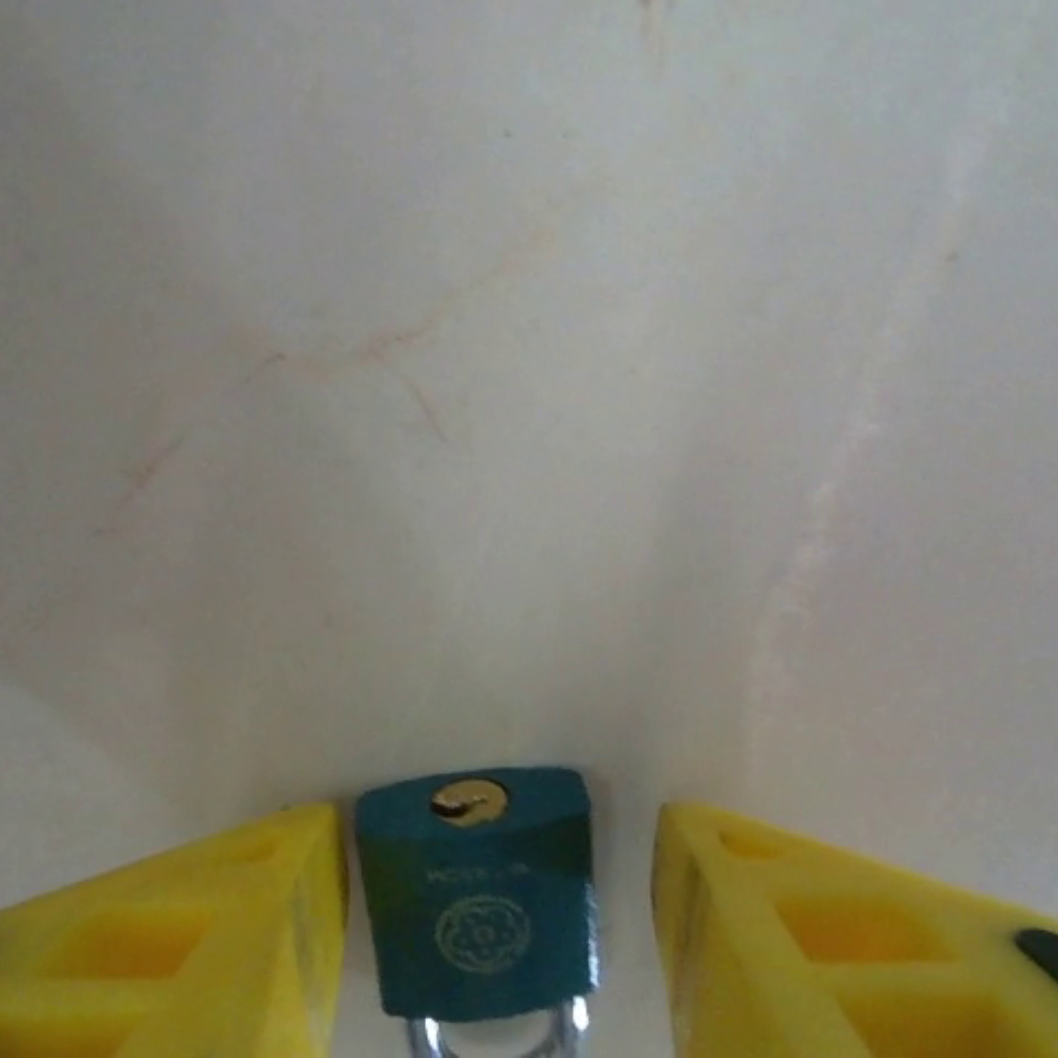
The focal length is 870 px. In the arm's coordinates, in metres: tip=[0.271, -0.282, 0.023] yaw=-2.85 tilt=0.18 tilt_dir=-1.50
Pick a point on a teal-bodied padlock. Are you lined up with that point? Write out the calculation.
Teal-bodied padlock: at (477, 858)
Going straight down, the gripper lands at: (500, 850)
Offset right in the picture ≈ -0.002 m
Offset up in the picture ≈ 0.004 m
Picture right, in the arm's axes = (cos(yaw), sin(yaw)) = (cos(-2.85), sin(-2.85)) = (-0.958, -0.287)
Picture up, in the arm's axes = (-sin(yaw), cos(yaw)) = (0.287, -0.958)
Move = offset right * picture right + offset up * picture up = -0.002 * (-0.958, -0.287) + 0.004 * (0.287, -0.958) = (0.003, -0.003) m
New position = tip + move = (0.271, -0.282) + (0.003, -0.003) = (0.274, -0.285) m
Distance to move = sqrt(0.003^2 + (-0.003)^2) = 0.004 m
Lined up (within 0.02 m)? 0.004 < 0.02, so yes
